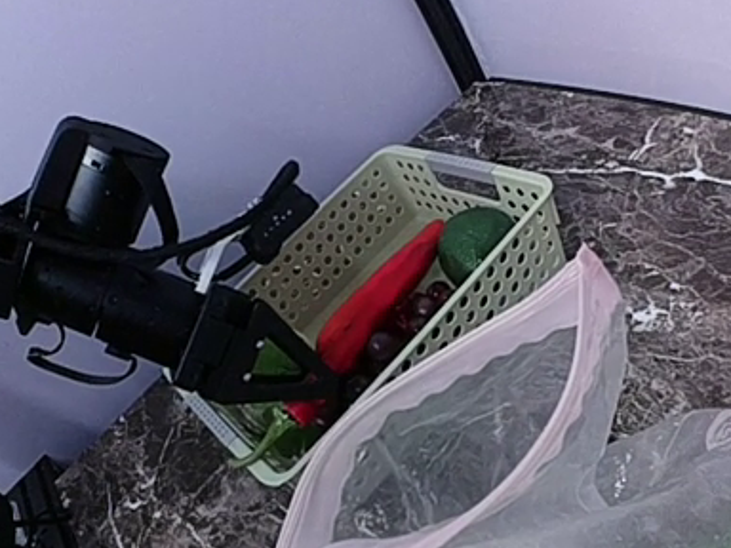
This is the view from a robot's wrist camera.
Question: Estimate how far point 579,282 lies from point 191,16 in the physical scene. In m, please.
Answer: Close to 0.609 meters.

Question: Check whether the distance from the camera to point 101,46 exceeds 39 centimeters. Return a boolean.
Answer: true

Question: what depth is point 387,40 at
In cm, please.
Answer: 78.4 centimeters, roughly.

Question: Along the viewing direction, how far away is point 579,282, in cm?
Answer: It's about 14.4 centimeters away.

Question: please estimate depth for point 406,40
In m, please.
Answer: That's 0.800 meters.

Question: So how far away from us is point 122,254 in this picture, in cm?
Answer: Estimated at 36.2 centimeters.

